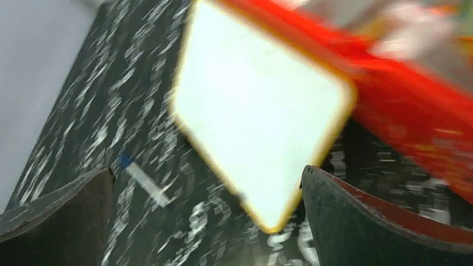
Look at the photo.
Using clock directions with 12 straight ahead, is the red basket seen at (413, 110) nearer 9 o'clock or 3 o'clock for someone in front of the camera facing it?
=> 9 o'clock
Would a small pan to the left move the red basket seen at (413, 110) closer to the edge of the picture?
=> yes
